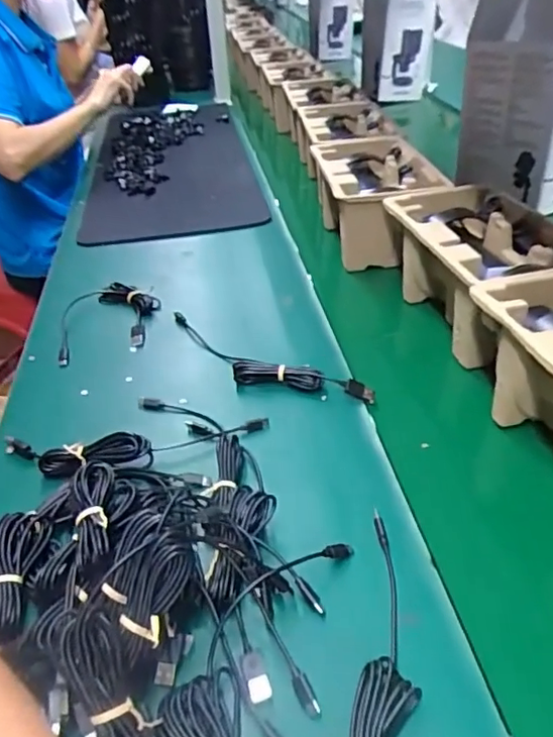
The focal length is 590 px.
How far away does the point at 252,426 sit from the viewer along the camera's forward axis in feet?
1.746

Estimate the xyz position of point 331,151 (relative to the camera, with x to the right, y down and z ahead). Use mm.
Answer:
(80, -316, 856)

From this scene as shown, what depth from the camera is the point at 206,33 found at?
1.541 m

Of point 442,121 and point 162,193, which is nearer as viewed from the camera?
point 162,193

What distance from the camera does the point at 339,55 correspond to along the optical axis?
2.009m

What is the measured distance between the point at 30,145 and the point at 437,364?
0.811 m

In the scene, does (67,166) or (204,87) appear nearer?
(67,166)

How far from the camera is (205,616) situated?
39.3 centimetres

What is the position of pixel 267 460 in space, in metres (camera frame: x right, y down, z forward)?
(-0.008, 0.085, 0.539)

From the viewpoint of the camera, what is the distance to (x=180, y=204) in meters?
0.987

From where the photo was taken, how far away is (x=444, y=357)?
26.62 inches

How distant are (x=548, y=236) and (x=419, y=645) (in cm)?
44.0

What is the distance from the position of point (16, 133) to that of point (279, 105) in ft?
1.889

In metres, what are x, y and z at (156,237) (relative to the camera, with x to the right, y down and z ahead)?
(-0.184, -0.201, 0.904)

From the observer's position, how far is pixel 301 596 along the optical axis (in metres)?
0.399

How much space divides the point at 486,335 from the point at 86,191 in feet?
2.540

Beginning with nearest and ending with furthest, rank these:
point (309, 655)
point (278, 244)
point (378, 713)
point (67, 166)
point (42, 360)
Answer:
1. point (378, 713)
2. point (309, 655)
3. point (42, 360)
4. point (278, 244)
5. point (67, 166)

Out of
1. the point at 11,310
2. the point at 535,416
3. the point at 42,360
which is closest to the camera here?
the point at 535,416

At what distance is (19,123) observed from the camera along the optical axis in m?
1.021

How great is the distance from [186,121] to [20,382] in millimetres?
941

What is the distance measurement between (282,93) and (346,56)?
93.0cm

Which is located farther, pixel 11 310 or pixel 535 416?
pixel 11 310

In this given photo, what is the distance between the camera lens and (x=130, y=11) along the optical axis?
150.5 centimetres
